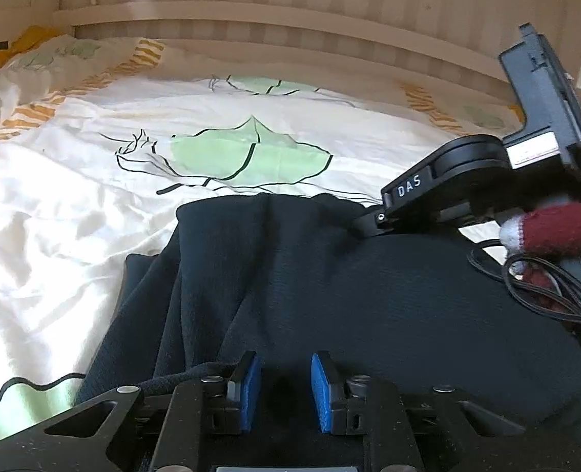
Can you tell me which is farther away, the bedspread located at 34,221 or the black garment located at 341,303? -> the bedspread
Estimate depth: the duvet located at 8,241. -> 26.6 centimeters
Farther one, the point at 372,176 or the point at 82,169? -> the point at 372,176
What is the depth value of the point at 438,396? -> 8.7 centimeters
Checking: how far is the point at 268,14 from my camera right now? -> 110.5 centimeters
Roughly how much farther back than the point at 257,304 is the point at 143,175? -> 23.7 centimeters
